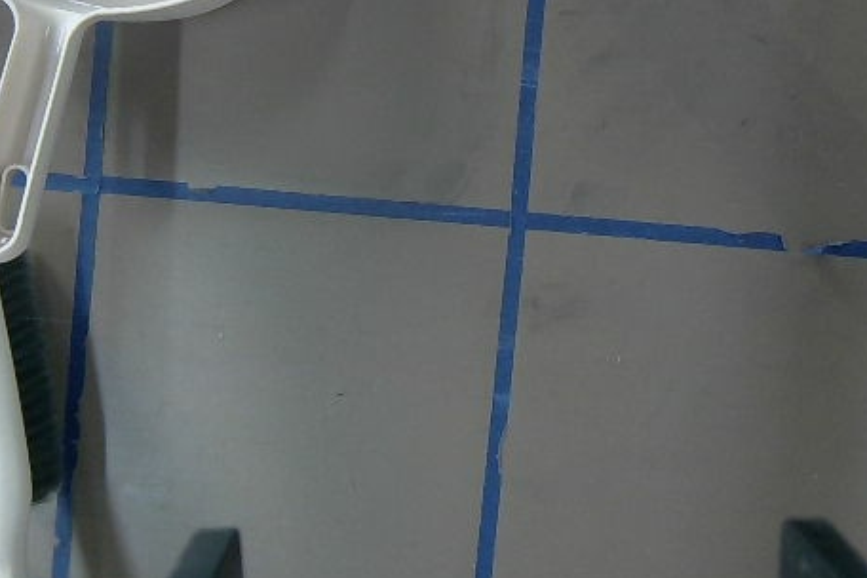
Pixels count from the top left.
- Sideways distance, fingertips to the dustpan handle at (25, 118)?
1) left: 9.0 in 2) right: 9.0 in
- 1)
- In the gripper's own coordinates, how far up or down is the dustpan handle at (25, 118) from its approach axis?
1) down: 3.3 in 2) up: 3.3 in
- 2)
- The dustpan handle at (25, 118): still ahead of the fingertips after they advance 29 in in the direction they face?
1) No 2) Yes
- 1)
